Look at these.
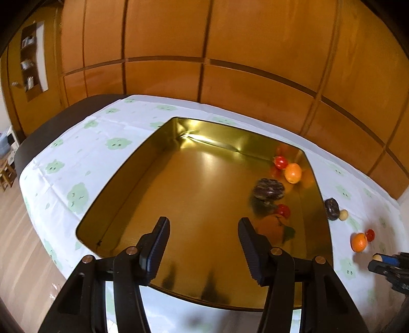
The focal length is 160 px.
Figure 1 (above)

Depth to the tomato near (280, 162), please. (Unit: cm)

27.9

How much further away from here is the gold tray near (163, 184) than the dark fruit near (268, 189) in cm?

3.4

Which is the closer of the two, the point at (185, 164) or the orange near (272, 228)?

orange near (272, 228)

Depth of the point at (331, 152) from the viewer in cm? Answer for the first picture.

42.9

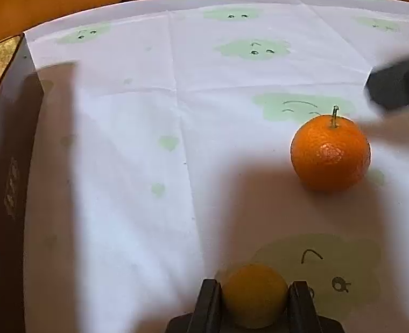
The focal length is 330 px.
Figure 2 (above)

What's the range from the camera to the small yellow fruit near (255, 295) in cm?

10.5

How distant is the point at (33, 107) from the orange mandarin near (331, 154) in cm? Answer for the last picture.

19.5

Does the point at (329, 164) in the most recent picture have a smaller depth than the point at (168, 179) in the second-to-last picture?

yes

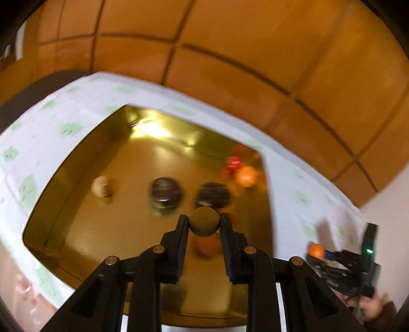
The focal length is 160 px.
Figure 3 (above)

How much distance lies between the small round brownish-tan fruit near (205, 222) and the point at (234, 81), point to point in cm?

42.9

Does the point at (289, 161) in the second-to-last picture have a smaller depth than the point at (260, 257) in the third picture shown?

no

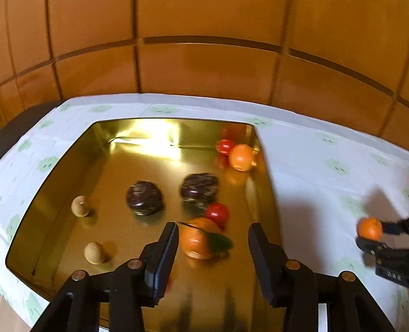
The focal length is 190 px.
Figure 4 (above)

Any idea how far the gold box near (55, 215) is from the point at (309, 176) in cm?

39.7

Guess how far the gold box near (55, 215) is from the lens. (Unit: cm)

20.7

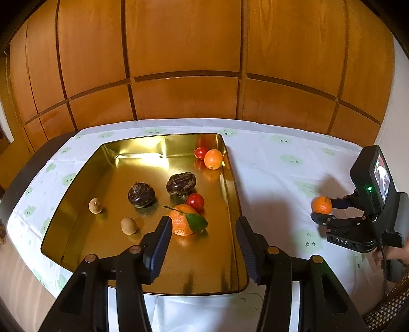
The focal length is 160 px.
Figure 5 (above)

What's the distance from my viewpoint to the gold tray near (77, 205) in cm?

22.0

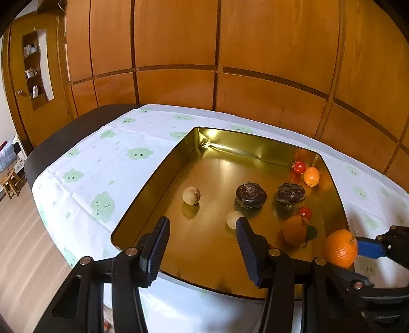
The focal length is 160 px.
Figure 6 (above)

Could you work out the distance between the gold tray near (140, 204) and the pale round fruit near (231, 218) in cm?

11.7

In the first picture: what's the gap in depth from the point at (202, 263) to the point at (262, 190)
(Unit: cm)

4.6

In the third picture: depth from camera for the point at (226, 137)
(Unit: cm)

27.0

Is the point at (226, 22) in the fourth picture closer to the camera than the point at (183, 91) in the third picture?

yes

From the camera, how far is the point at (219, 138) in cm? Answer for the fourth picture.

30.9

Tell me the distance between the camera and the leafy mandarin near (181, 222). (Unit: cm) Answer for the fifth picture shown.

18.6

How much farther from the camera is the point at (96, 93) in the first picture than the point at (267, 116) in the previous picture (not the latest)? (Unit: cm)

16.4

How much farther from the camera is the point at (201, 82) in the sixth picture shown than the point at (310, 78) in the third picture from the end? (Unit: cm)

12.2

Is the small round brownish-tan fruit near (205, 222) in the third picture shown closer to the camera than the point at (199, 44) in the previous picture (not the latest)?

yes

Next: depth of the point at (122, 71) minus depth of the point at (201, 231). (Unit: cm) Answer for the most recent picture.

40.8

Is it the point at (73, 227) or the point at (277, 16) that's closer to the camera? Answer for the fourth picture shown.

point at (73, 227)

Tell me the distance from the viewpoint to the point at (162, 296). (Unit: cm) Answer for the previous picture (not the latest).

14.3

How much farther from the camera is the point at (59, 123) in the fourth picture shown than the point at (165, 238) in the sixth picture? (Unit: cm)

31.3

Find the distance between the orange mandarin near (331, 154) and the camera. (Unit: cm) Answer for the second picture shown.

14.1

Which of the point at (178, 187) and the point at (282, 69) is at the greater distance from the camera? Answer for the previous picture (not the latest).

point at (282, 69)

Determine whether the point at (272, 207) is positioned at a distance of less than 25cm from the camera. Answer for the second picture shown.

yes

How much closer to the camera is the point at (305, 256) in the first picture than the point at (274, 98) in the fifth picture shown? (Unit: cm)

27.0

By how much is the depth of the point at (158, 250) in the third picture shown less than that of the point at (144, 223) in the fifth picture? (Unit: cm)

14.4

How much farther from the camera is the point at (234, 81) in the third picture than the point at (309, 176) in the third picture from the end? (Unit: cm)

9.8

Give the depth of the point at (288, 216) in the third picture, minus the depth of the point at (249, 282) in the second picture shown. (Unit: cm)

18.2

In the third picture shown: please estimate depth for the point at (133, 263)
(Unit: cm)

6.8

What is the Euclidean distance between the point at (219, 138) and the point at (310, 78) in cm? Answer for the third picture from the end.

32.2

